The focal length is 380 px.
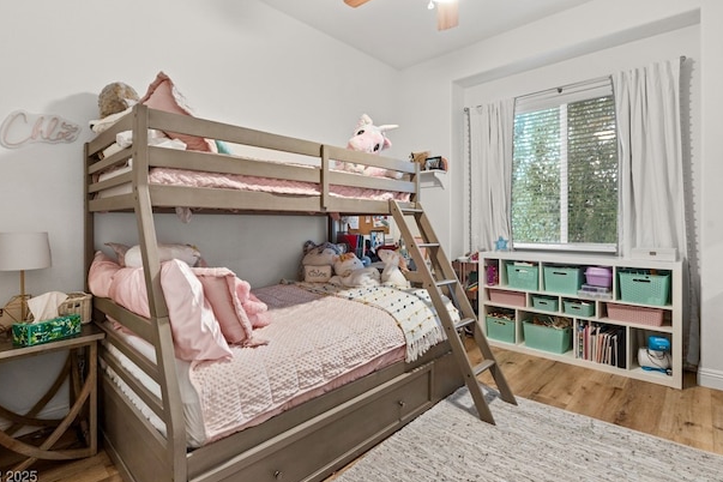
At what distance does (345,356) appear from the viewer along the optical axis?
1836 millimetres

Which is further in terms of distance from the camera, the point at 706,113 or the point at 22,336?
the point at 706,113

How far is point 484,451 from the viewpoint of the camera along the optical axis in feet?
6.35

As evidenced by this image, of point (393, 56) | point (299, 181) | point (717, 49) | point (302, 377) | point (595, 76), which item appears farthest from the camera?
point (393, 56)

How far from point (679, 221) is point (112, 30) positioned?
13.8 feet

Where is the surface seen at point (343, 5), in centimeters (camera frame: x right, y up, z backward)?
(-15, 199, -317)

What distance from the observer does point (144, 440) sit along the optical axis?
1473 millimetres

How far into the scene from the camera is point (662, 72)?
3.00m

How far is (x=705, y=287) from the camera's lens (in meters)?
2.75

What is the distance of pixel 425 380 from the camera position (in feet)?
7.73

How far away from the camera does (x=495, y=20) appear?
11.2 ft

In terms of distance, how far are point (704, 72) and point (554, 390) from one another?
98.0 inches

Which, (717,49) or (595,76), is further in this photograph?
(595,76)

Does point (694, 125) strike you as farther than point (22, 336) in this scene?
Yes

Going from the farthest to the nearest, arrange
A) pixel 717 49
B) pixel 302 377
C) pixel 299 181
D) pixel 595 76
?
pixel 595 76 → pixel 717 49 → pixel 299 181 → pixel 302 377

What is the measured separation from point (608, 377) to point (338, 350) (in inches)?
92.2

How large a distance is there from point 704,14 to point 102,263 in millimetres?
4299

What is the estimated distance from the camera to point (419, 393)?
2.31m

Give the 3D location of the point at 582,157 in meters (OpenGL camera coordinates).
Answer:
(2.04, 0.77, -3.53)

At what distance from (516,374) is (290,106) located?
9.66 ft

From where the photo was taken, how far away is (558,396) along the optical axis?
2606mm

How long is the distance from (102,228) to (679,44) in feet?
14.6

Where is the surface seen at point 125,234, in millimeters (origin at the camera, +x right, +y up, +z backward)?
(-1519, 43, -2391)
